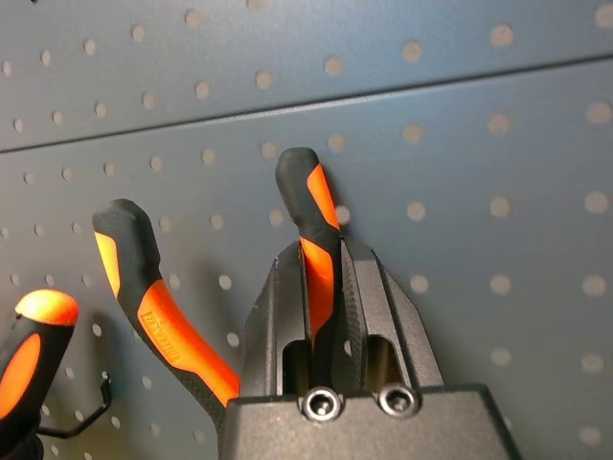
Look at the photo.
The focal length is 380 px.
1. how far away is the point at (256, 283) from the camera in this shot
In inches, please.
approximately 5.7 in
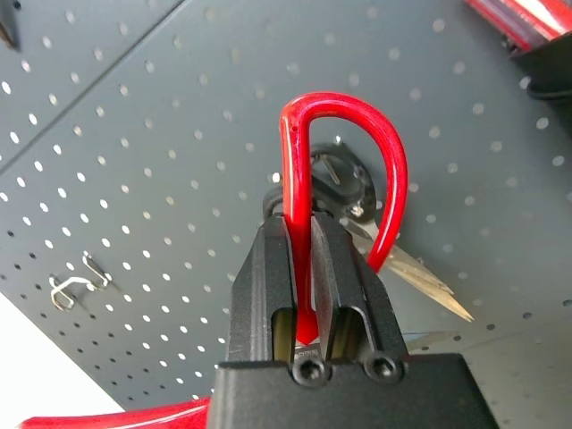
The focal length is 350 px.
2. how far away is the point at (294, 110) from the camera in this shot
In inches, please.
approximately 4.7 in
